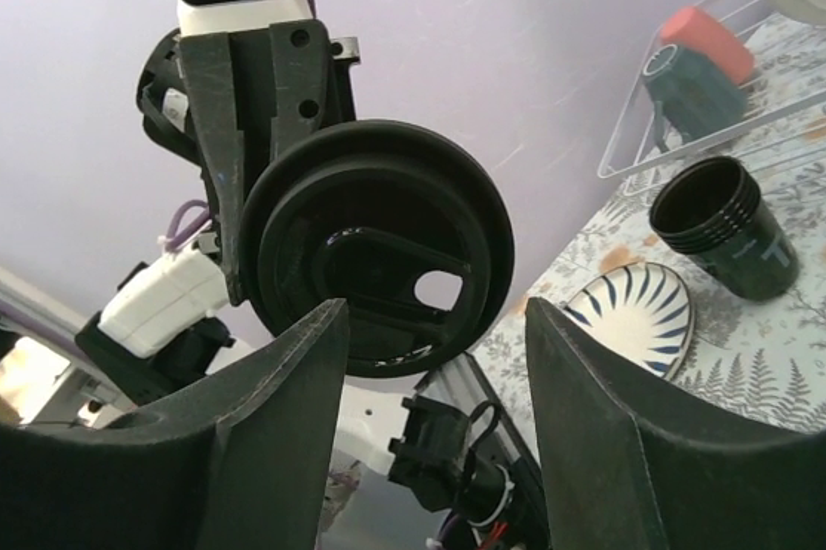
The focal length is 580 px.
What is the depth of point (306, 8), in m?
0.262
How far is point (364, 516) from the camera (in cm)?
80.4
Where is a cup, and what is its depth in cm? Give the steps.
Pixel: (752, 261)
Edge pixels: (677, 177), (788, 288)
Apparent size = √((788 - 677)² + (288 - 177)²) = 157 px
Physical size ≈ 13.5 cm
Depth = focal length · physical size / apparent size = 580 · 13.5 / 157 = 49.9 cm
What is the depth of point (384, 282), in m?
0.182
